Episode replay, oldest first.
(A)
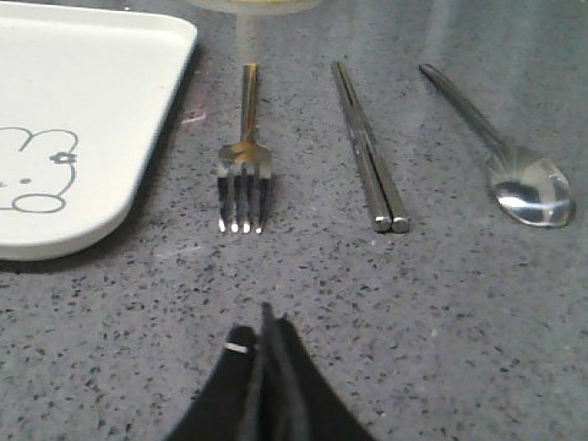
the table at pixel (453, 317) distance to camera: 0.210 m
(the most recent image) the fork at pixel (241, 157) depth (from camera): 0.257 m
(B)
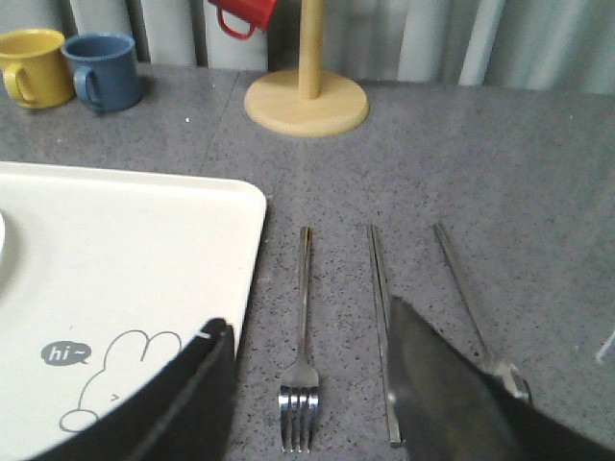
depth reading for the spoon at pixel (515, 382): 0.313 m
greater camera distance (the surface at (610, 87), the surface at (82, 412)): the surface at (610, 87)
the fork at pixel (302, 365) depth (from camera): 0.305 m
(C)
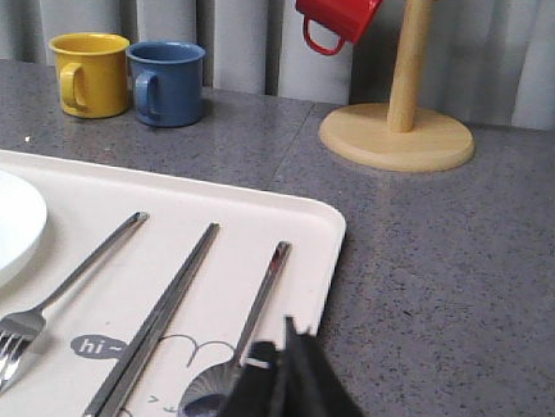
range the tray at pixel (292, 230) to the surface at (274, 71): 0.329 m
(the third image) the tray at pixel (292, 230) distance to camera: 0.456 m
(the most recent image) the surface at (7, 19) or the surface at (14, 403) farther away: the surface at (7, 19)
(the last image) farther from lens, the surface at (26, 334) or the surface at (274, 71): the surface at (274, 71)
